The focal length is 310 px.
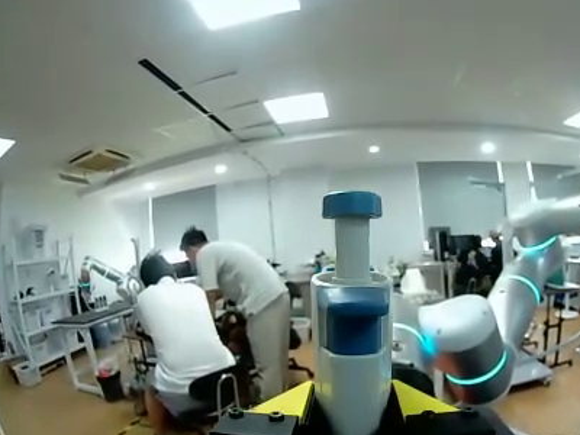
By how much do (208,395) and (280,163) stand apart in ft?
13.604

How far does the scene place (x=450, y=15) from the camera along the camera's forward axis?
1527mm

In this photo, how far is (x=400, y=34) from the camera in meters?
1.840

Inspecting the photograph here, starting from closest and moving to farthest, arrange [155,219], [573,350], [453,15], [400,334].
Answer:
[400,334] → [453,15] → [573,350] → [155,219]

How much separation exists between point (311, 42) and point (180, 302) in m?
1.898

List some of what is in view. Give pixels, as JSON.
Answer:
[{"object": "pipette", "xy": [350, 386]}]

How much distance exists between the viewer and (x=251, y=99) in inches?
112.30

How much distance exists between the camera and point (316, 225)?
5331 mm

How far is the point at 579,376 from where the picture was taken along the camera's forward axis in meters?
1.354

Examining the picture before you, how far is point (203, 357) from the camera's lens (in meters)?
1.329

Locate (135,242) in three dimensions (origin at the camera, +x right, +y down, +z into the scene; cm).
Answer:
(-158.4, 19.3, 285.7)

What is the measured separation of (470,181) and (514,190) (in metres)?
3.866

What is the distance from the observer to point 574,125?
2.747 meters

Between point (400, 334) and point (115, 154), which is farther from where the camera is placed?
point (115, 154)

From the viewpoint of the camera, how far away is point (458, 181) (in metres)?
5.003

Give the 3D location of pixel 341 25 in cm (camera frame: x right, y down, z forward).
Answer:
(27.3, -132.9, 179.3)

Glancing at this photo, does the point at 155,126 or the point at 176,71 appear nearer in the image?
the point at 176,71

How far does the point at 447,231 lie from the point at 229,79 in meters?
4.341
